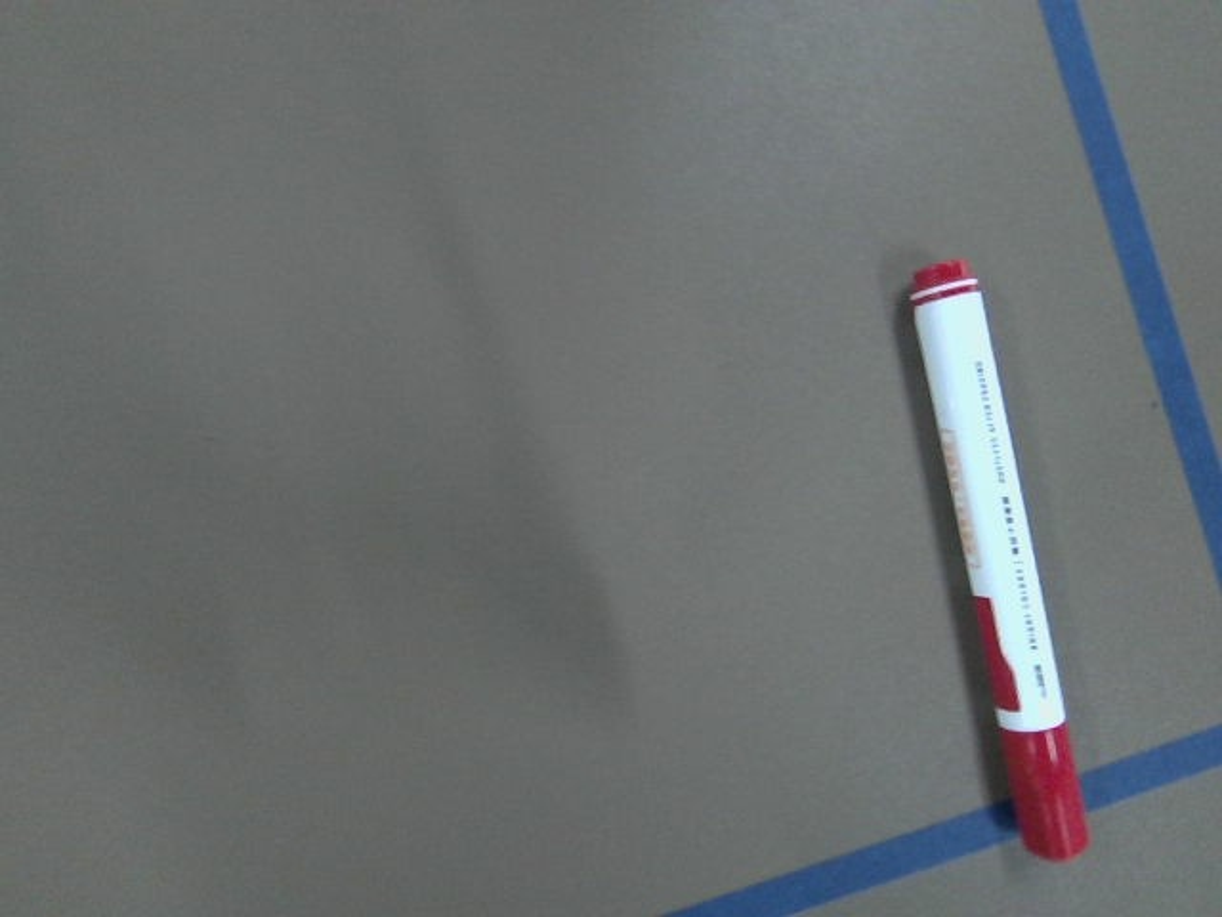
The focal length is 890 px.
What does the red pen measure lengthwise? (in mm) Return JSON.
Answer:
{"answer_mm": 151}
